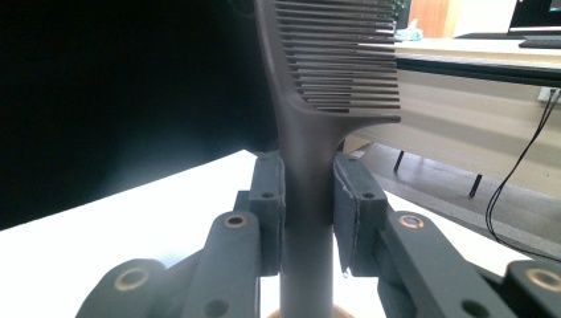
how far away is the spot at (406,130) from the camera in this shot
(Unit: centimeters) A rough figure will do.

~142 centimeters.

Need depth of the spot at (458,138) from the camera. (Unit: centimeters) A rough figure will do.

~125 centimeters.

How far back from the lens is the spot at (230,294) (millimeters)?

~49 millimeters.

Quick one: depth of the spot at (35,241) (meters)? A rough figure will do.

~0.32 meters.

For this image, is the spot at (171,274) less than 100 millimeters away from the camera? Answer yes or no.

Yes.

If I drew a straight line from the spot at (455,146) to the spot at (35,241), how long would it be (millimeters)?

~1423 millimeters.

